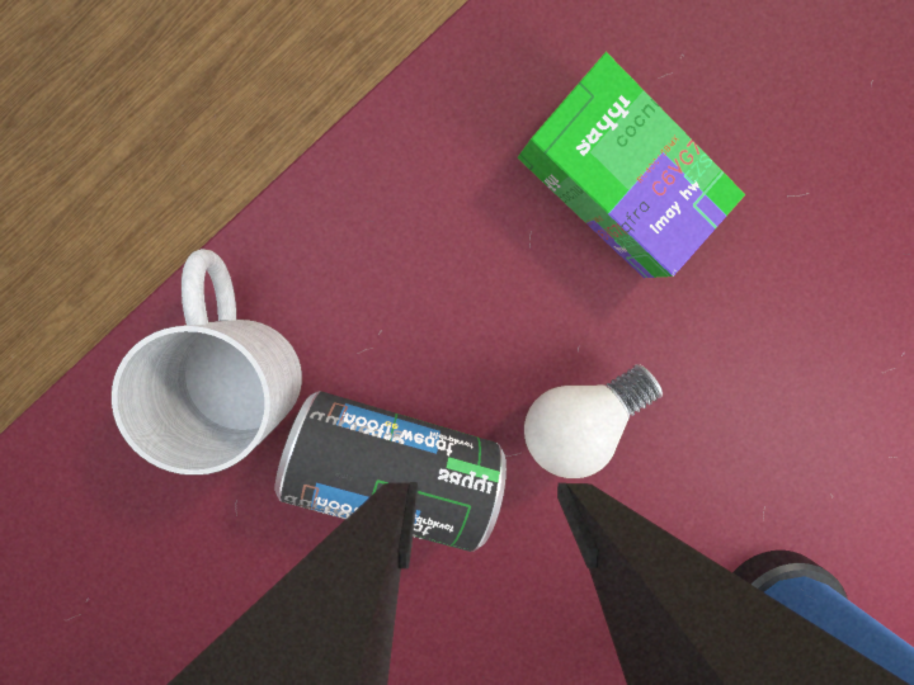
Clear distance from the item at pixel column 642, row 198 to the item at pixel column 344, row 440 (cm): 14.5 centimetres
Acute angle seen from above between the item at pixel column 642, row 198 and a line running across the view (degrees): 41°
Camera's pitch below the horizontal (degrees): 82°
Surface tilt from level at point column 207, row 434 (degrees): 89°
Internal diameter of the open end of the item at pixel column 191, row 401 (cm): 7.1 centimetres
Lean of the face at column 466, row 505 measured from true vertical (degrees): 82°
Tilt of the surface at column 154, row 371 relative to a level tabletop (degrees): 89°
